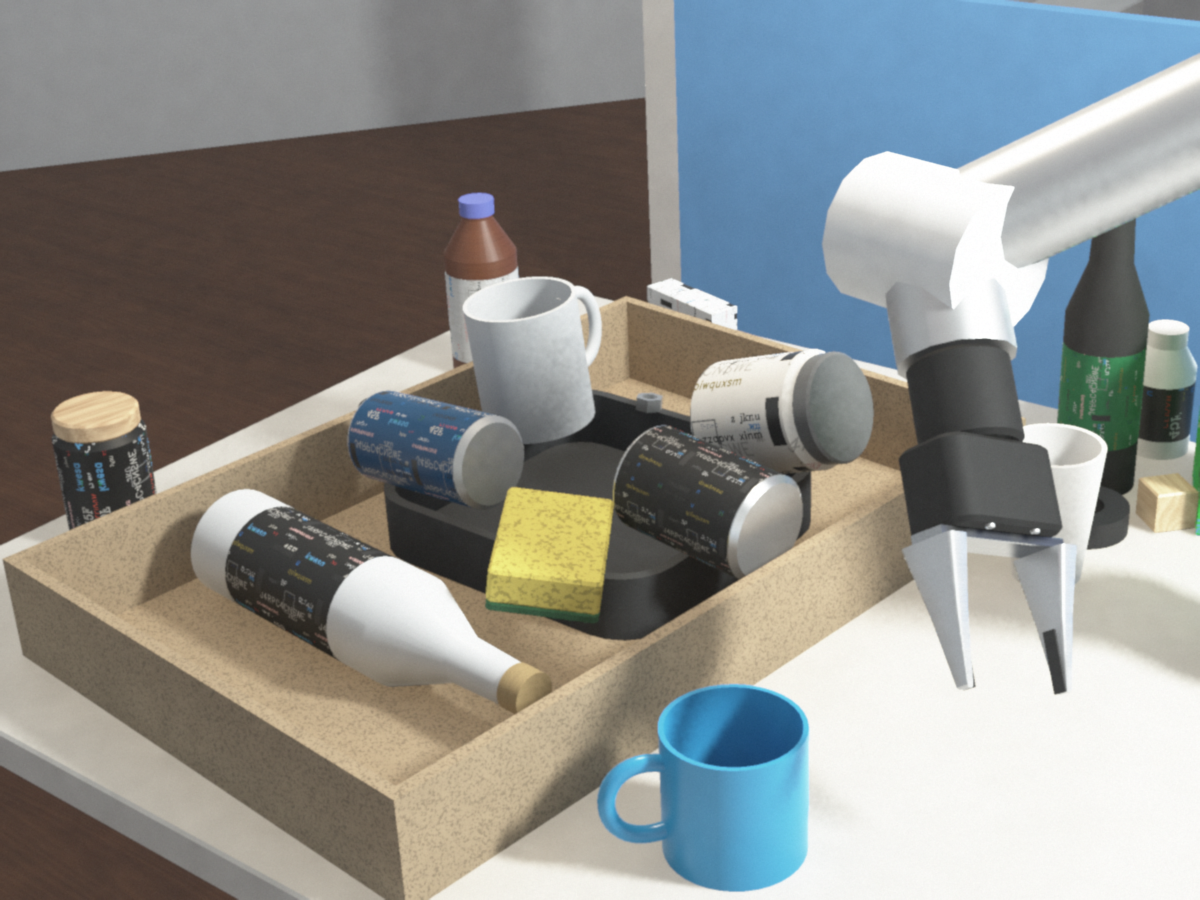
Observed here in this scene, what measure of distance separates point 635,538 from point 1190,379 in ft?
1.47

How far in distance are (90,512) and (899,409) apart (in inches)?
24.10

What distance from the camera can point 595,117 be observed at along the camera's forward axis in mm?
4718

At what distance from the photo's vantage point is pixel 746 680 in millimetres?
1159

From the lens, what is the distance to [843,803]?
1053mm

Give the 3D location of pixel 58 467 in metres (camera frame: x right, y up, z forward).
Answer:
(-0.400, -0.013, 1.350)

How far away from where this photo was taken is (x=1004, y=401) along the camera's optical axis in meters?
0.96

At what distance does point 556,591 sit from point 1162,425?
0.55 m

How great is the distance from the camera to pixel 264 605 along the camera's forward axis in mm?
1210

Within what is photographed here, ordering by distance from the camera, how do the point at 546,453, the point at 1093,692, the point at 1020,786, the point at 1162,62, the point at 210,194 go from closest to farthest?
1. the point at 1020,786
2. the point at 1093,692
3. the point at 546,453
4. the point at 1162,62
5. the point at 210,194

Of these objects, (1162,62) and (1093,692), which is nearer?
(1093,692)

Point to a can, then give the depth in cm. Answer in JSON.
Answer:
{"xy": [436, 449], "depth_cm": 124.7}

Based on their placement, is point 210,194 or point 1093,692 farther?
point 210,194

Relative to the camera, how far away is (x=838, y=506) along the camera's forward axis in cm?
137.3

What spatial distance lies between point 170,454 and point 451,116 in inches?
77.96

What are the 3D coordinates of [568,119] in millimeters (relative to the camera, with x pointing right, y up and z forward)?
(-81, 852, 4712)

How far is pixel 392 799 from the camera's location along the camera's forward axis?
3.120 ft

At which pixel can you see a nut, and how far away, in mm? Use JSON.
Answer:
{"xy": [649, 402], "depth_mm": 1417}

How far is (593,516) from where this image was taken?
1209 millimetres
